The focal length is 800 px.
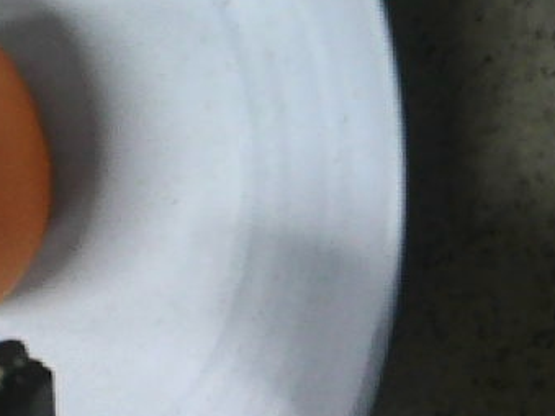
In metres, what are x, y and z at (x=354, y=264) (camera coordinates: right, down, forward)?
(0.014, 0.010, 0.142)

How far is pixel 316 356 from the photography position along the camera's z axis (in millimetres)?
151

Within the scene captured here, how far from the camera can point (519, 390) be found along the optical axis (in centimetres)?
15.6

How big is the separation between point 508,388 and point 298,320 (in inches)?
1.66

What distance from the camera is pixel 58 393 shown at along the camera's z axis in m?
0.192

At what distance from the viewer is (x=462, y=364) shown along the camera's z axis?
0.160 meters

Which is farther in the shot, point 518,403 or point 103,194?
point 103,194

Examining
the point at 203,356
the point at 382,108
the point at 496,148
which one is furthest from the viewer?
the point at 203,356

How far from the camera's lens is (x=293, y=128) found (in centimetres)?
15.9

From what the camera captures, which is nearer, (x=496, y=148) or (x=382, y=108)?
(x=382, y=108)

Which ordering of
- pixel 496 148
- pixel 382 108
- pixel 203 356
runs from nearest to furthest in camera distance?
pixel 382 108 → pixel 496 148 → pixel 203 356

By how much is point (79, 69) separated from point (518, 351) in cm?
11.3

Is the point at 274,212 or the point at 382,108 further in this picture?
the point at 274,212

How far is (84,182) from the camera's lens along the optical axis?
187 mm

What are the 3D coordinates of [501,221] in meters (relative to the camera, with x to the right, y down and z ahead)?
(0.043, 0.003, 0.154)

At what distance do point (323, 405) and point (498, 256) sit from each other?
0.044 meters

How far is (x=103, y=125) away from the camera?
18.4 cm

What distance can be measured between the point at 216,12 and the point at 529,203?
0.074 m

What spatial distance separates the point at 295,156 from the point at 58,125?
62mm

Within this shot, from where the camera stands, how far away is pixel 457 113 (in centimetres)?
15.6

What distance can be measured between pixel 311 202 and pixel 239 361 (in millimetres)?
38

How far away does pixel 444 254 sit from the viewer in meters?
0.159

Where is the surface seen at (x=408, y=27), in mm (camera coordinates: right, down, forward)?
(26, -36, 158)
